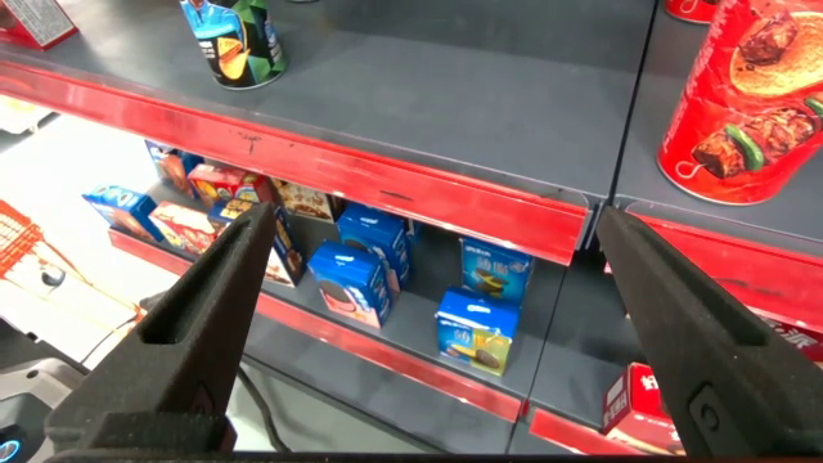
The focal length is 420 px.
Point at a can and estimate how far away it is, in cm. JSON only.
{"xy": [229, 23], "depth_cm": 32.7}
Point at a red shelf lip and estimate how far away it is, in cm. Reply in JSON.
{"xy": [472, 392], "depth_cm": 62.0}
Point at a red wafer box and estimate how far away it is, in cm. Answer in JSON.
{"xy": [35, 23], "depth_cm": 44.6}
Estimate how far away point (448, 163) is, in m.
0.289
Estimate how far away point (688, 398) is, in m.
0.084
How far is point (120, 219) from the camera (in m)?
0.804
